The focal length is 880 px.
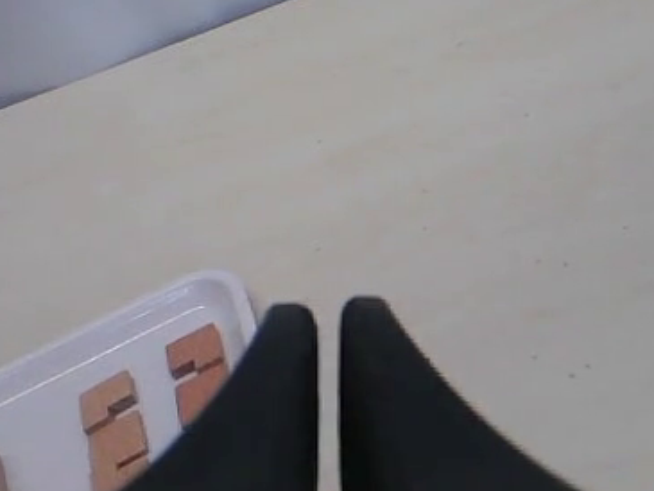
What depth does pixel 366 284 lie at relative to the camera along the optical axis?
1.363 feet

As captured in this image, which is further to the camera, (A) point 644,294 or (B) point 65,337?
(B) point 65,337

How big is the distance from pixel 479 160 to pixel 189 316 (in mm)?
167

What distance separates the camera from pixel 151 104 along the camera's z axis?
64.3 centimetres

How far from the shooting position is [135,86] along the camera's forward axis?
0.678m

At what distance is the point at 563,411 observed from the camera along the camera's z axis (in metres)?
0.330

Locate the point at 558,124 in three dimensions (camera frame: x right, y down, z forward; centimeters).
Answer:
(11.8, -6.2, 45.3)

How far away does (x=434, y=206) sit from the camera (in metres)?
0.438

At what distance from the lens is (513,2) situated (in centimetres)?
56.2

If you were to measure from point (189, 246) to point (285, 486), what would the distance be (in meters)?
0.422

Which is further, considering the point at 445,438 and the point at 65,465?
the point at 65,465

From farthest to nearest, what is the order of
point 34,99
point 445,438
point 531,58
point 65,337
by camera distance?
point 34,99 → point 531,58 → point 65,337 → point 445,438

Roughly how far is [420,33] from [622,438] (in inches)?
13.15

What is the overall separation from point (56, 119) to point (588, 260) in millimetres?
457

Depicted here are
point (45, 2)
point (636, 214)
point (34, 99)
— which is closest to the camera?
point (636, 214)

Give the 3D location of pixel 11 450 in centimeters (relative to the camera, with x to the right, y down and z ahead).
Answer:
(-14.6, 9.4, 41.8)

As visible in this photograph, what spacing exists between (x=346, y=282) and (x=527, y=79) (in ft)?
0.546

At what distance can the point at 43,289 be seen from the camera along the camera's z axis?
1.668ft

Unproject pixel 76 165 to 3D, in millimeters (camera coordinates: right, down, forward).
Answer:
(-176, -56, 612)

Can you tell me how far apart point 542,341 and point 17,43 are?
1.624 feet

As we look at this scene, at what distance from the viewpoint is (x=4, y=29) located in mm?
662

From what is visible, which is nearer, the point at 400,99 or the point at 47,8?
the point at 400,99

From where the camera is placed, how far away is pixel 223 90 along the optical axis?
2.026 feet
